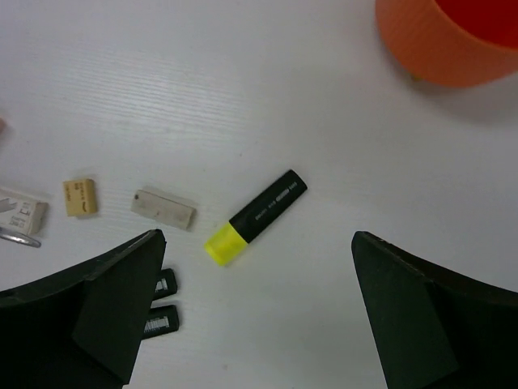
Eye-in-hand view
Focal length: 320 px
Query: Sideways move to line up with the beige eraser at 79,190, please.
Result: 15.9 centimeters to the left
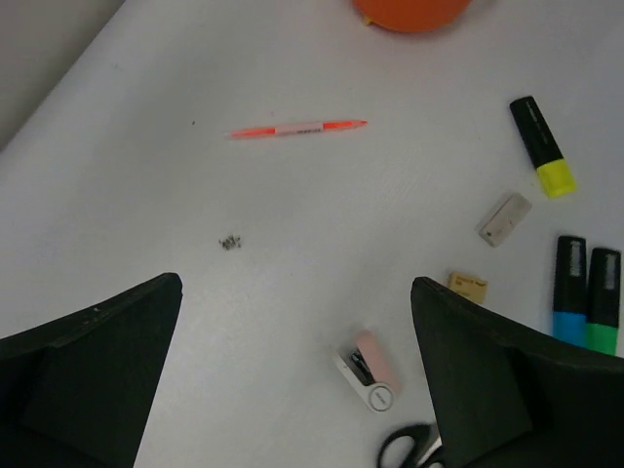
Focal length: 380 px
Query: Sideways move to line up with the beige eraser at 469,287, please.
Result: 15.3 centimeters to the right
